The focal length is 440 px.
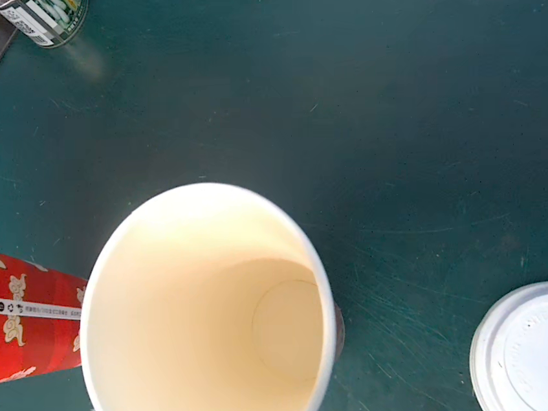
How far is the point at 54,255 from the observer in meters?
0.358

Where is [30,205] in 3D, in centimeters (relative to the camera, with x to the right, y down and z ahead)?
(-22.9, -0.1, 37.9)

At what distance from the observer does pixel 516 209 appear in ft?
0.948

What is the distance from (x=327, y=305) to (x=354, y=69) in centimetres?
24.2

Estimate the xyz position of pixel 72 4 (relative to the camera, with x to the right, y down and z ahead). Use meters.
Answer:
(-0.195, -0.180, 0.405)

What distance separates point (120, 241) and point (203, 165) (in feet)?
0.659

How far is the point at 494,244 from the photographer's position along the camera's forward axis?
286mm

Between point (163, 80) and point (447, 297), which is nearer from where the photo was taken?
point (447, 297)

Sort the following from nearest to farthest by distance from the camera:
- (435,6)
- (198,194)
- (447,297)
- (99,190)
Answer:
(198,194) < (447,297) < (435,6) < (99,190)

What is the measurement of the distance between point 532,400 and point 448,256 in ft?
0.275

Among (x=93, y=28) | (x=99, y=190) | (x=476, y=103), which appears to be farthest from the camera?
(x=93, y=28)

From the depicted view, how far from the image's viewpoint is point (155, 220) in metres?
0.155

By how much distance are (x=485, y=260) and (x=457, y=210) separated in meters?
0.033

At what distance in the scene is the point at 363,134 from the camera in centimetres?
32.3

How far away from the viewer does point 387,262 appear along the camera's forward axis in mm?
296

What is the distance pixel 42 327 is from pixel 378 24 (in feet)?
0.991

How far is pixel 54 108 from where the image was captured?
0.402m

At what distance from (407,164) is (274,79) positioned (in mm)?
118

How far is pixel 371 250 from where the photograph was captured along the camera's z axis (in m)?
0.301

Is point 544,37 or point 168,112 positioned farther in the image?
point 168,112

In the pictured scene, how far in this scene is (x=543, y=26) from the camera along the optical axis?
0.315 meters

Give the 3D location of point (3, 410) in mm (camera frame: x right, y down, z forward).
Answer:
(-231, 163, 331)

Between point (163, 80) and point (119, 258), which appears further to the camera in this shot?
point (163, 80)
